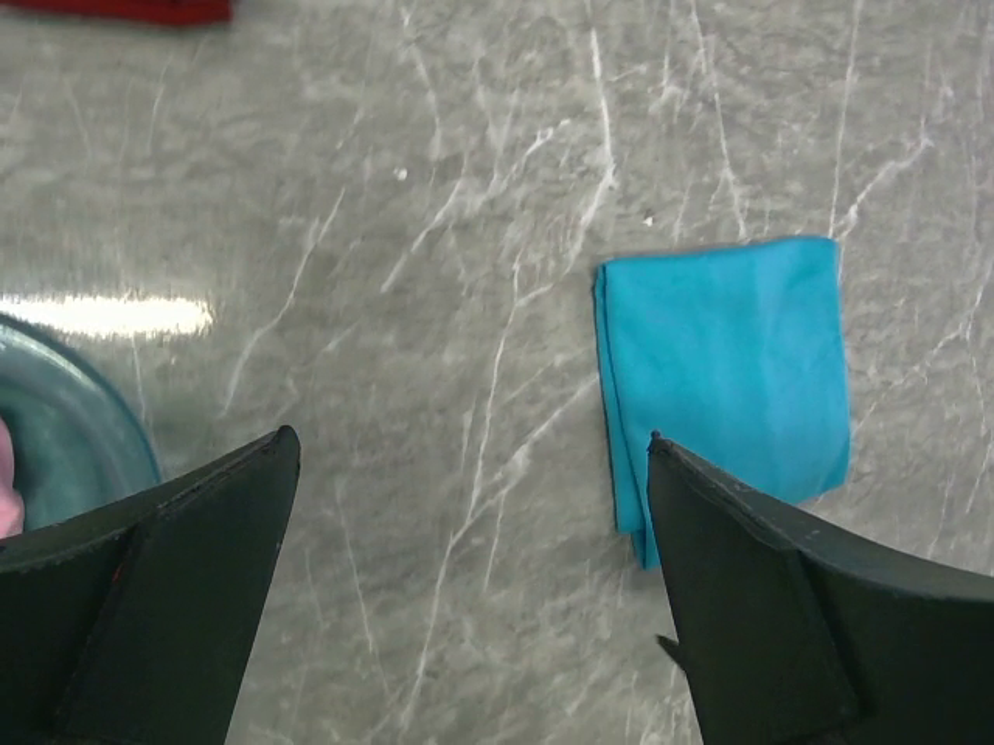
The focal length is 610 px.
100 millimeters forward along the gripper axis — would that still leave it short of the teal cloth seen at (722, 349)? True or false?
Answer: true
How far left or right of the fingertips is the teal cloth? Use a full sentence.
Answer: The off-center distance of the teal cloth from the gripper centerline is 165 millimeters to the right.
